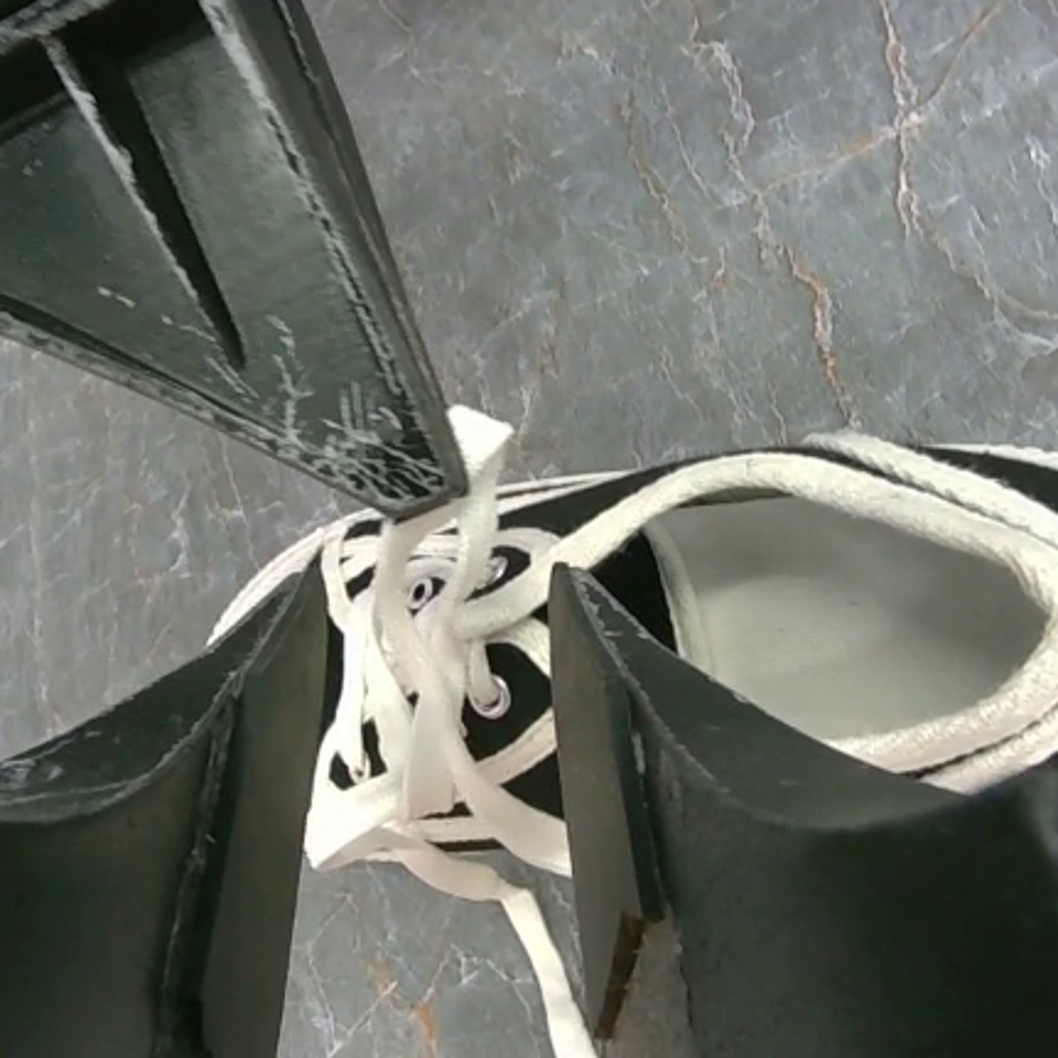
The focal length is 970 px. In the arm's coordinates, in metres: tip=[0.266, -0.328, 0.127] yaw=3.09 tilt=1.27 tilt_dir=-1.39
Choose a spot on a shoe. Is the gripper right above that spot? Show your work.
Shoe: pixel (970, 617)
Spot straight below the gripper: (721, 659)
Offset right in the picture ≈ 0.061 m
Offset up in the picture ≈ 0.000 m
Picture right, in the arm's axes = (cos(yaw), sin(yaw)) = (cos(3.09), sin(3.09)) = (-0.999, 0.052)
Picture up, in the arm's axes = (-sin(yaw), cos(yaw)) = (-0.052, -0.999)
Move = offset right × picture right + offset up × picture up = 0.061 × (-0.999, 0.052) + 0.000 × (-0.052, -0.999) = (-0.061, 0.003) m
Target = tip + move = (0.266, -0.328) + (-0.061, 0.003) = (0.205, -0.325) m
Length of the move = √((-0.061)² + 0.003²) = 0.061 m
Lined up (within 0.02 m)? 0.061 ≥ 0.02, so no
